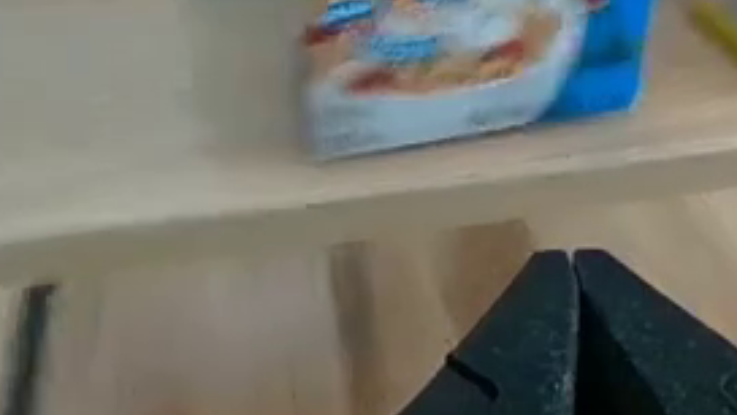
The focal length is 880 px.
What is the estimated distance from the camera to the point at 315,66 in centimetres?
16.8

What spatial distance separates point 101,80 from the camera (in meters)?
0.21

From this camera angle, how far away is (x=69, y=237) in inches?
6.82

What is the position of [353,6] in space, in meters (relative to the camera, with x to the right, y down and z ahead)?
(-0.002, -0.037, 0.162)

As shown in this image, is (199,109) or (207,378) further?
(207,378)

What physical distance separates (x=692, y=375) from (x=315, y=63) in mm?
112

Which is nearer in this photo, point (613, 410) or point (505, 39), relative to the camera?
point (613, 410)

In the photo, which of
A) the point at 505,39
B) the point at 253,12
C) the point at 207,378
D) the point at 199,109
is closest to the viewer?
the point at 505,39

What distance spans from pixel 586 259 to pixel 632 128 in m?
0.10

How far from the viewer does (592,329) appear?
0.08 meters

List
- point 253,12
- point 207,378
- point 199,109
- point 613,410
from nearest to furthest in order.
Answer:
point 613,410 → point 199,109 → point 253,12 → point 207,378

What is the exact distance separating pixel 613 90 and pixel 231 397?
0.20 metres

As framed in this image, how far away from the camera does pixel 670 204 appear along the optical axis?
15.38 inches

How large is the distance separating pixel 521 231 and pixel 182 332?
0.475ft

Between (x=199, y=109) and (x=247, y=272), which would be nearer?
(x=199, y=109)

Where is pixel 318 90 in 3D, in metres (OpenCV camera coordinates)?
(-0.009, -0.023, 0.172)

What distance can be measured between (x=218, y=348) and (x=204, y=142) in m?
0.17

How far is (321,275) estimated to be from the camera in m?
0.37

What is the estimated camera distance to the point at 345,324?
13.71 inches

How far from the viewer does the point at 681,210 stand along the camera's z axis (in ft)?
1.27

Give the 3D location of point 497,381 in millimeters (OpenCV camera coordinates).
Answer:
(11, 14, 71)

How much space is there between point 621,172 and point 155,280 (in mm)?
235

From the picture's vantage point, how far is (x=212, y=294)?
36.4 cm
